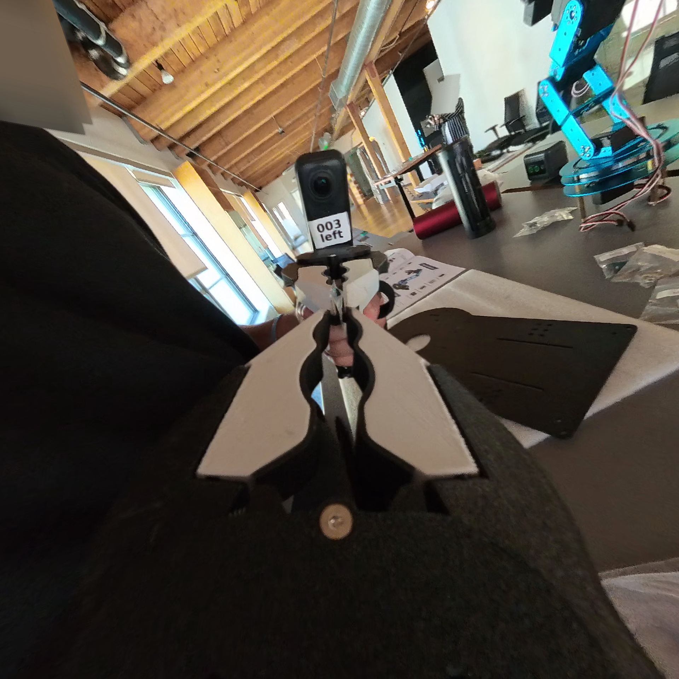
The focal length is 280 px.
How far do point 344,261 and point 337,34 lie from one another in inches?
251.72

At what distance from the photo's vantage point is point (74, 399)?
0.172 metres

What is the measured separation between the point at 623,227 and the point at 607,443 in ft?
1.081

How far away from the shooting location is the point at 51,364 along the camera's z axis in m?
0.170

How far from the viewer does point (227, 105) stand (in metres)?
4.724

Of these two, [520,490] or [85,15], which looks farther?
[85,15]

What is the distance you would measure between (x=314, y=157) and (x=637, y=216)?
1.390 ft

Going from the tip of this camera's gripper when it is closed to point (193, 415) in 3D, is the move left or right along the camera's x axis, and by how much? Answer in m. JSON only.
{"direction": "left", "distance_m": 0.039}

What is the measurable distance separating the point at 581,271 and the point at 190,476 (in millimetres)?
439

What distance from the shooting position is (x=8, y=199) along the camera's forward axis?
17.9 cm

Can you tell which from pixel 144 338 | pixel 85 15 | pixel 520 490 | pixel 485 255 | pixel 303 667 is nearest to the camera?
pixel 303 667

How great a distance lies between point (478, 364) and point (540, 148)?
63.7 cm

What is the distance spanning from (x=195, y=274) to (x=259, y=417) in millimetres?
3768

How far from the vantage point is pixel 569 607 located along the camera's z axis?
0.138 ft

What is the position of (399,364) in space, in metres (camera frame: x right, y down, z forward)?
(0.020, 0.008, 0.096)

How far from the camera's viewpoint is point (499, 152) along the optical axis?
4.914 m

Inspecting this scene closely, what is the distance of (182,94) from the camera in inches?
146.44

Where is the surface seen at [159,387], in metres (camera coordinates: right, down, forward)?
(-0.135, 0.036, 0.213)

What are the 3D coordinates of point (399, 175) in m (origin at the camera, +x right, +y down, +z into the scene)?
(0.809, -2.217, 3.844)

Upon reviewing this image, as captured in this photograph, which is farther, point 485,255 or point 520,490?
point 485,255

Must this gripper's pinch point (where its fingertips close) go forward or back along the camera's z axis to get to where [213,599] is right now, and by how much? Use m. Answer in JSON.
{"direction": "back", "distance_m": 0.110}

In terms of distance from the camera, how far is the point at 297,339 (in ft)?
0.355

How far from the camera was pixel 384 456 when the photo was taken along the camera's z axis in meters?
0.067

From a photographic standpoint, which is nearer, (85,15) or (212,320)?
(212,320)

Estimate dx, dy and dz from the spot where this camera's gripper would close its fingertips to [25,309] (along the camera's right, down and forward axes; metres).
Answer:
(-0.185, -0.003, 0.016)

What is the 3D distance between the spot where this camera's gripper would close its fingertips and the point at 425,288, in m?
0.417

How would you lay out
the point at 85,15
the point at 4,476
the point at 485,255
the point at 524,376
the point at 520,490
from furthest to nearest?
the point at 85,15
the point at 485,255
the point at 524,376
the point at 4,476
the point at 520,490
